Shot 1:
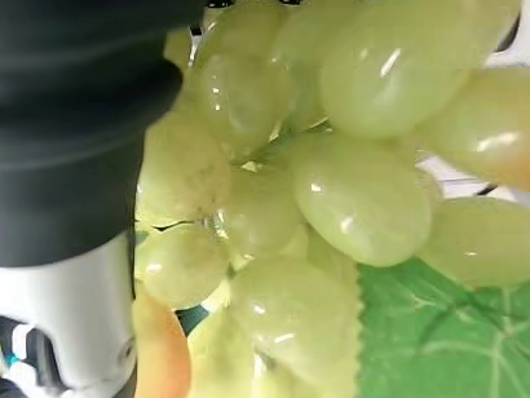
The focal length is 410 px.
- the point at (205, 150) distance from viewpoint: 9 centimetres.
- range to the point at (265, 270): 10 centimetres.
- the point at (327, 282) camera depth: 10 centimetres.
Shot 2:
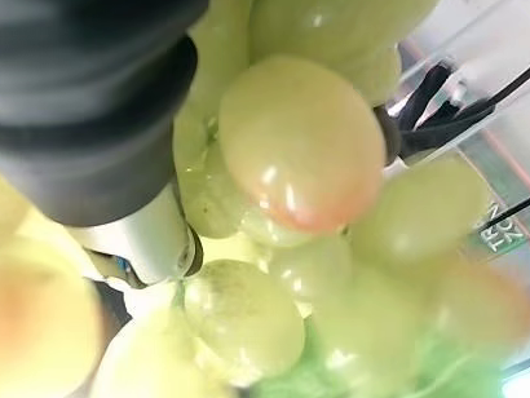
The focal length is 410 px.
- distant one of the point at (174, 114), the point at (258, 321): The point at (258, 321).
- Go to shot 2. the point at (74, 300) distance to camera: 12 centimetres.
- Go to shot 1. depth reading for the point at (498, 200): 11 centimetres.
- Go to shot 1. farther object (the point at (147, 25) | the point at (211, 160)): The point at (211, 160).
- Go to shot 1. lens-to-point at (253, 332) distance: 10 centimetres.
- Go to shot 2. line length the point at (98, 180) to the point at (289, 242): 4 centimetres.
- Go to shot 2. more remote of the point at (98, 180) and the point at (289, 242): The point at (289, 242).
